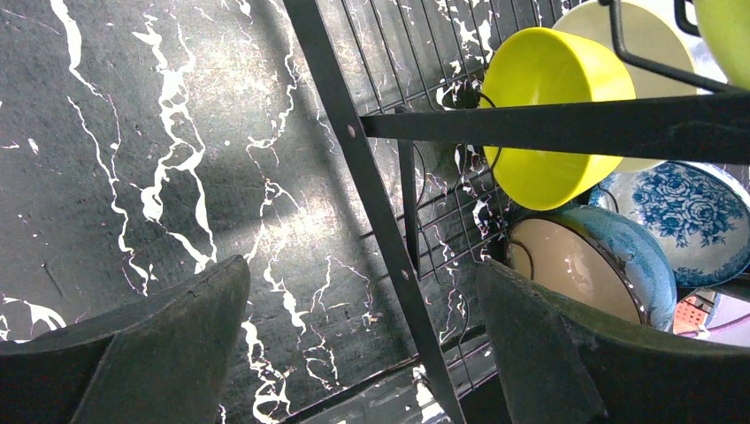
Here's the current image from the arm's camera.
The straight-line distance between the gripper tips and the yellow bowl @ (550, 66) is 202 mm.
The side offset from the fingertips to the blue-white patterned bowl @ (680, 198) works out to 279 mm right.
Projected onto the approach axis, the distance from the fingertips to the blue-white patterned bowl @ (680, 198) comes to 143 mm.
